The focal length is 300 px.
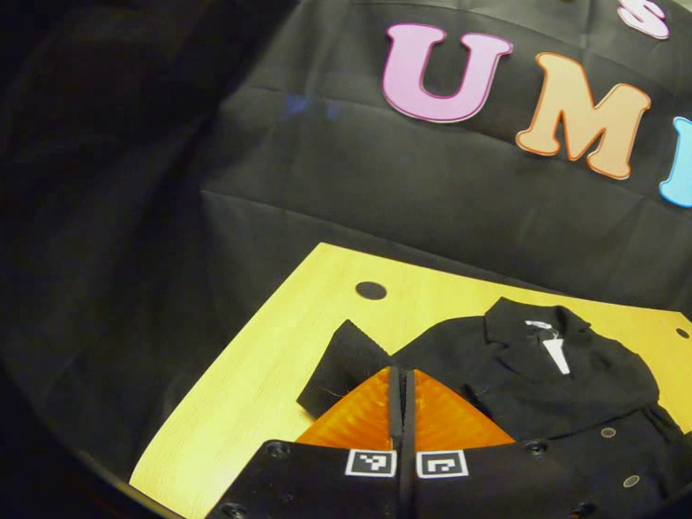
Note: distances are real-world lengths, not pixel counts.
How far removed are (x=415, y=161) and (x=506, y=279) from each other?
41.6cm

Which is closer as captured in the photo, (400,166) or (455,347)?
(455,347)

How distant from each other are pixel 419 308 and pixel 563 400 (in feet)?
0.856

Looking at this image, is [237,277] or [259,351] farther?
[237,277]

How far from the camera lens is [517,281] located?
2.231ft

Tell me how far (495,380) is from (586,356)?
0.609ft

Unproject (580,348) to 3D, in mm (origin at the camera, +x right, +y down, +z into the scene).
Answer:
(361, 177, 343)

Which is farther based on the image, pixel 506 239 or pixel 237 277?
pixel 237 277

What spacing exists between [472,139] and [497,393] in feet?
1.894

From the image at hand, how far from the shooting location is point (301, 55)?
601 millimetres

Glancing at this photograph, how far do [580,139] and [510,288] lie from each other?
0.439 metres

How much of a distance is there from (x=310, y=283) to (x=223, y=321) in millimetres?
746

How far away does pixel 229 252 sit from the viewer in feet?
2.840

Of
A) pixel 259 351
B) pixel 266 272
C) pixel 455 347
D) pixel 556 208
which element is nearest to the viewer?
pixel 259 351

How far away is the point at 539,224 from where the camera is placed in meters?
0.595

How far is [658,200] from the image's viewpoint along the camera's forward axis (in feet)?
1.396

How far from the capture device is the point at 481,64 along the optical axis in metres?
0.480

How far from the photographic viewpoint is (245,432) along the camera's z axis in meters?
0.202

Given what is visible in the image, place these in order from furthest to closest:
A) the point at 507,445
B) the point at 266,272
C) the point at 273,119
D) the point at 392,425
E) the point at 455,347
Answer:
the point at 266,272, the point at 273,119, the point at 455,347, the point at 392,425, the point at 507,445

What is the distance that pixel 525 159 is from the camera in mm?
542

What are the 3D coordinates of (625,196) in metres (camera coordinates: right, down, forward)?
(0.683, -0.165, 0.471)

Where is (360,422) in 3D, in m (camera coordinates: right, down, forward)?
(0.002, 0.070, 0.096)

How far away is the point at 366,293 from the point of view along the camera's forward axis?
1.480ft
